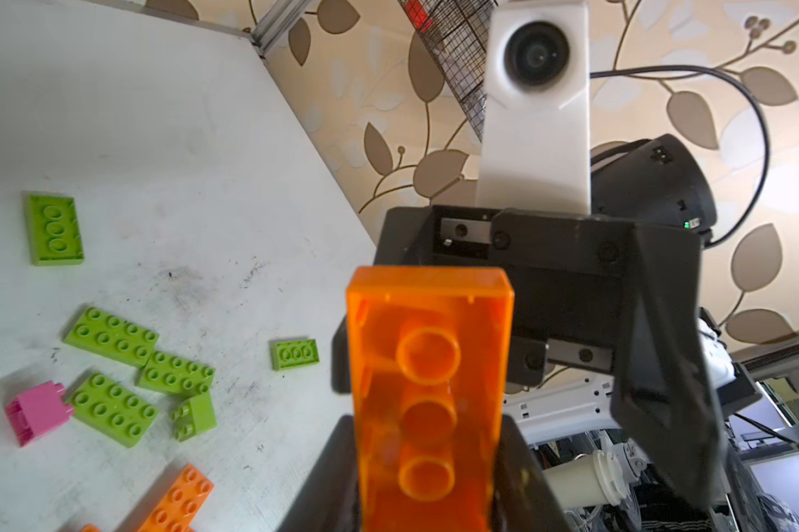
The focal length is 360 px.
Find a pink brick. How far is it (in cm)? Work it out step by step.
Pixel: (37, 410)
Endpoints: (29, 390), (49, 431)
Size in the image = √((49 − 29)² + (431 − 390)²) = 46 px
Physical size ≈ 3.2 cm
Depth = focal length × physical size / size in the image = 360 × 3.2 / 46 = 25.0 cm
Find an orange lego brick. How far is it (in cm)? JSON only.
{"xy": [428, 400], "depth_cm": 7.6}
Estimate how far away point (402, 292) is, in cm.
7.2
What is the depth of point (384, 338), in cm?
7.5
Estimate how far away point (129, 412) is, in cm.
31.6
